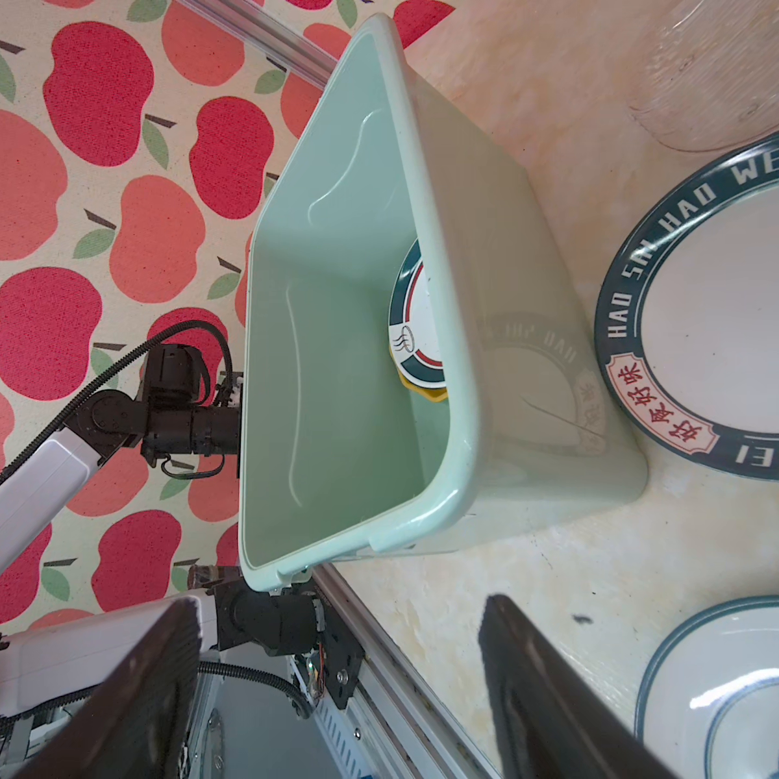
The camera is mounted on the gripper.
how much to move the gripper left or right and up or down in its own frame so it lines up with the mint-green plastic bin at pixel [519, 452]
8.2 cm right and 2.8 cm down.
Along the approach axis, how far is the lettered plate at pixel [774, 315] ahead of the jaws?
16.1 cm.
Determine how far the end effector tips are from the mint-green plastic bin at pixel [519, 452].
12.7 cm.
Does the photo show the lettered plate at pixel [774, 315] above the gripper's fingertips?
Yes.
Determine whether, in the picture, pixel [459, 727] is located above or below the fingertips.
Below.
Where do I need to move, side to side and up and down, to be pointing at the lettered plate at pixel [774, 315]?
24.2 cm right and 0.6 cm up.
